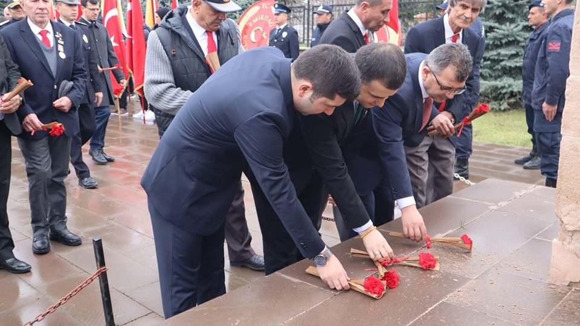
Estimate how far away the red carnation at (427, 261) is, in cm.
259.8
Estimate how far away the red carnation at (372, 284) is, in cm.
227.9
